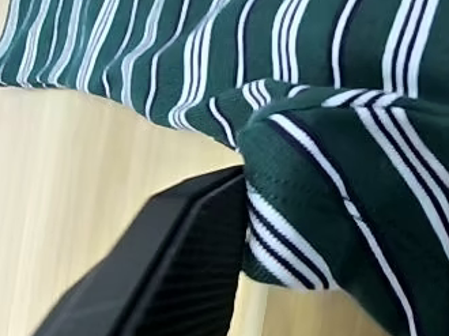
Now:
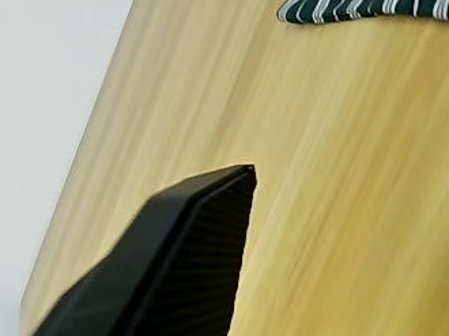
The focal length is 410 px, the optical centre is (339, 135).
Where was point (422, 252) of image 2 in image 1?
out of view
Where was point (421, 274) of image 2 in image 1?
out of view
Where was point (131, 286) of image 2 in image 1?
on the gripper
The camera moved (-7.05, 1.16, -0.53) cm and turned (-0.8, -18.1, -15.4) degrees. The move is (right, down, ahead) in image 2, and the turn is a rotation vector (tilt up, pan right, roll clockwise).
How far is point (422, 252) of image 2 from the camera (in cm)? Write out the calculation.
In image 1: out of view, so can't triangulate
Depth by eye ≈ 17.0 cm
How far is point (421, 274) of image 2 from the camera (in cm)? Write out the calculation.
In image 1: out of view, so can't triangulate
Depth by eye ≈ 16.7 cm
